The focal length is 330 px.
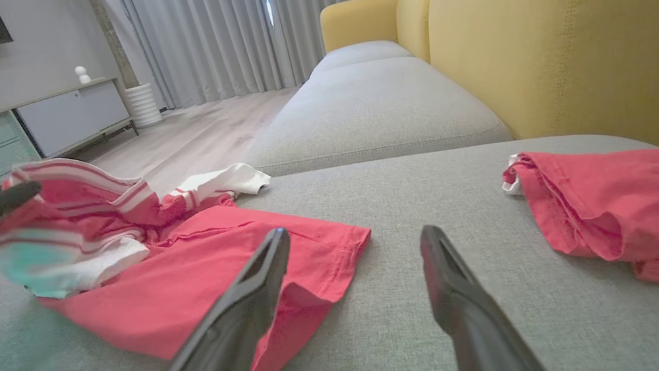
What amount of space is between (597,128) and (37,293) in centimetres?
72.8

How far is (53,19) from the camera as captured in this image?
8.755 feet

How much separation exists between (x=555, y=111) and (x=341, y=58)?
1.510 meters

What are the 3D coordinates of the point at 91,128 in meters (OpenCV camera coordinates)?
(-1.717, -0.412, 2.459)

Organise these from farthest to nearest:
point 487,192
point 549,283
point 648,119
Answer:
1. point 648,119
2. point 487,192
3. point 549,283

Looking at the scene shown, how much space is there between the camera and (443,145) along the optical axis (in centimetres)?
58.6

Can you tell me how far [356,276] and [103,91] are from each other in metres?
3.076

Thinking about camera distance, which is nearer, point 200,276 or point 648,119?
point 200,276

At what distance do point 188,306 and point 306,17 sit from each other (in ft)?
11.891

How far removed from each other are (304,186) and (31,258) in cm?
25.4

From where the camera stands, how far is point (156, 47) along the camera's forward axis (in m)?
3.646

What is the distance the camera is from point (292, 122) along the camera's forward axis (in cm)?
77.6

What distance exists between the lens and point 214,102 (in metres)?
3.743

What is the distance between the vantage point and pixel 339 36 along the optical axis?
2630 millimetres

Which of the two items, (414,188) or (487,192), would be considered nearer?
(487,192)

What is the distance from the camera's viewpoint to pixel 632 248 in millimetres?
171

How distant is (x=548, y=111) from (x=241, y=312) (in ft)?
2.051

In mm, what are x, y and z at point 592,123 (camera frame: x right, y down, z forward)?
(427, -102, 501)

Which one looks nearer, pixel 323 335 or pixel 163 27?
pixel 323 335

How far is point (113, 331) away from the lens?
0.199 m

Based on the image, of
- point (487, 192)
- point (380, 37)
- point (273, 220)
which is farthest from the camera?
point (380, 37)

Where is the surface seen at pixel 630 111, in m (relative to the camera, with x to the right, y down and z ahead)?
(0.477, -0.119, 0.483)

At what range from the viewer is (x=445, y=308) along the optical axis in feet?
0.260
